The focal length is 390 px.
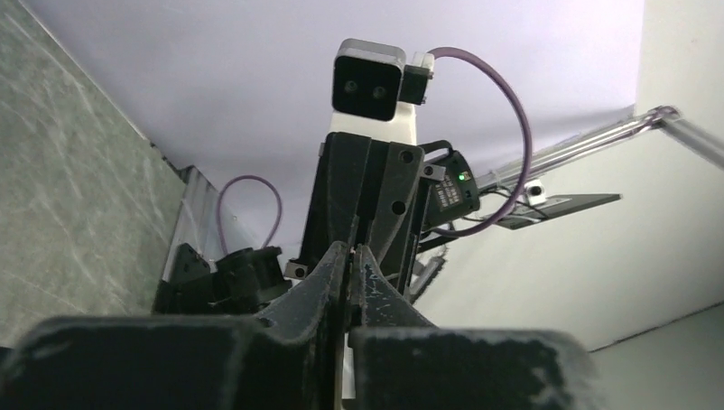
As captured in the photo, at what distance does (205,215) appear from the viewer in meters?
0.703

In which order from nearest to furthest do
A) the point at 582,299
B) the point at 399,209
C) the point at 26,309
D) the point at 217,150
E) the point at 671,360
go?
the point at 399,209
the point at 26,309
the point at 217,150
the point at 582,299
the point at 671,360

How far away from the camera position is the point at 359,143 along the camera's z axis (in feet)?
0.748

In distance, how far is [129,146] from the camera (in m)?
0.573

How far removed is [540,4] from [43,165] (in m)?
0.740

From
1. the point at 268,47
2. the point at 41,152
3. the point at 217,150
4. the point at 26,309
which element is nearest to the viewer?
the point at 26,309

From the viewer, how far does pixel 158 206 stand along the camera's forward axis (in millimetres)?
582

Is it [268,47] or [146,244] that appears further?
[268,47]

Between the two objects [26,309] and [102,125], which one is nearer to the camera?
[26,309]

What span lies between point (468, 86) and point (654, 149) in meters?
0.850

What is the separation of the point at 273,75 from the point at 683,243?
185.8cm

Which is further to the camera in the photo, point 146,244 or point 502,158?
point 502,158

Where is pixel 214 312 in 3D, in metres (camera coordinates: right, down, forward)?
(-0.192, 0.139, 0.510)

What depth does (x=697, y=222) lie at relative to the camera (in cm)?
153.7

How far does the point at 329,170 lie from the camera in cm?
22.2

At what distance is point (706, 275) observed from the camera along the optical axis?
74.93 inches

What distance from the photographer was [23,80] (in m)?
0.436

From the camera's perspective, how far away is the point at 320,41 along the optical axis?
0.622m

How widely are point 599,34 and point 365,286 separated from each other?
2.661 ft

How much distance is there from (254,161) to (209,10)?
268 millimetres

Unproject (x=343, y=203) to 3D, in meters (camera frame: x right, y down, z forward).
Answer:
(-0.010, -0.001, 0.212)

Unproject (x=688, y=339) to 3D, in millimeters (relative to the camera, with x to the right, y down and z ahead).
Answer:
(1979, 813, 2301)

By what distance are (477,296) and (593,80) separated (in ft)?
3.510
